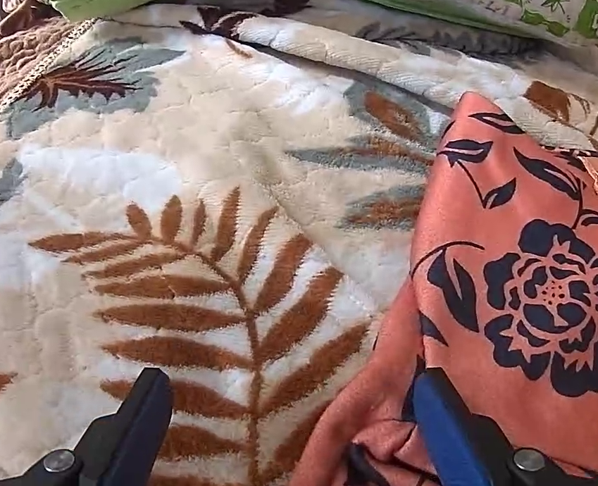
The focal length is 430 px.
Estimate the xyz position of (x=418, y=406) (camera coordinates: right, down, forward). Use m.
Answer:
(0.031, 0.042, 0.104)

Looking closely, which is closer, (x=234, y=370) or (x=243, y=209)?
(x=234, y=370)

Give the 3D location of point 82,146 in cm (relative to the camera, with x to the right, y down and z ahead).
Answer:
(-12.8, -5.8, 23.0)

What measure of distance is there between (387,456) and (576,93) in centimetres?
33.6

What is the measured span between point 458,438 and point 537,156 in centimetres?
16.2

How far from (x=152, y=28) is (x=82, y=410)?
31.0 centimetres

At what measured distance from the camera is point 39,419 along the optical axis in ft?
0.413

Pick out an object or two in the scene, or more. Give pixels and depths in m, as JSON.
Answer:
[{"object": "leaf-patterned blanket", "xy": [150, 215], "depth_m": 0.194}, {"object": "small orange garment", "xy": [573, 341], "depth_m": 0.128}]

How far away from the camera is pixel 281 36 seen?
10.94 inches

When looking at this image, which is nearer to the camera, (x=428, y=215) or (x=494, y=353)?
(x=494, y=353)

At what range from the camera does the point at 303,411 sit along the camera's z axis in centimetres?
13.9

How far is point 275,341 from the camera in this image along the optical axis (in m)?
0.155

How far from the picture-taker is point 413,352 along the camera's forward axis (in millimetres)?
131

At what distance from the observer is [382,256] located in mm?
184

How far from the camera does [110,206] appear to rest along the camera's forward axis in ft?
0.653

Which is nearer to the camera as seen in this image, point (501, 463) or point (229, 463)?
point (501, 463)

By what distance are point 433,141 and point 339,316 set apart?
13.4cm

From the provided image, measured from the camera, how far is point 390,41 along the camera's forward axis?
0.297 m
